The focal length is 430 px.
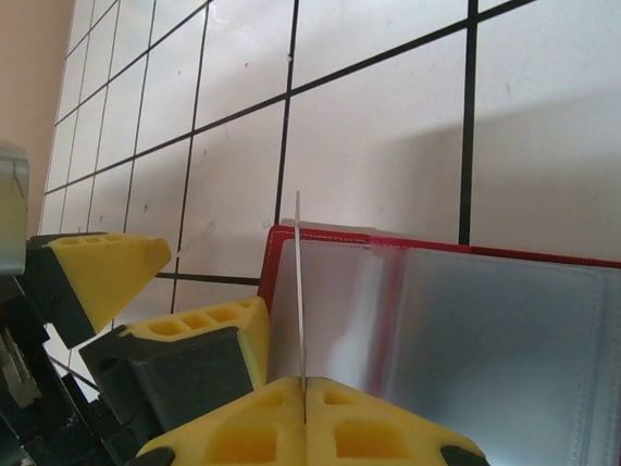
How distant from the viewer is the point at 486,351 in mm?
131

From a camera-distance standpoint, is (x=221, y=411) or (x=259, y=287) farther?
(x=259, y=287)

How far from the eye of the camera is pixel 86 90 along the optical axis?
0.510 meters

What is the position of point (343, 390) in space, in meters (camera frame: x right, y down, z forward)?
(0.006, 0.030, 0.081)

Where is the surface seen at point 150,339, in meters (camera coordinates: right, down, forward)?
(-0.053, 0.035, 0.138)

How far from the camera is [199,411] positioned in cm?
14.4

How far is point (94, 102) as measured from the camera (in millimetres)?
481

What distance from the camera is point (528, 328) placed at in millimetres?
123

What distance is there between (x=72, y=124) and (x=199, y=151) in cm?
34.8

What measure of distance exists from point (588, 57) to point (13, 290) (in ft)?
0.717

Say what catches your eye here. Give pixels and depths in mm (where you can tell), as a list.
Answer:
- open red wallet (512,339): 126 mm
- thin black credit card (299,294)

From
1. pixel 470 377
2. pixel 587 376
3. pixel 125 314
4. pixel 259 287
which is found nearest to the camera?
pixel 587 376

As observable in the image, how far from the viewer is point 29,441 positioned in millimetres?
129

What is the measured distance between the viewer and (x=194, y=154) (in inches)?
11.55

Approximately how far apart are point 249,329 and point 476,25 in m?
0.138

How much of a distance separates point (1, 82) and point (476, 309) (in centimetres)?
73.4

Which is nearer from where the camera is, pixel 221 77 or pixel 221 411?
pixel 221 411

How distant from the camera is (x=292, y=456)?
0.060m
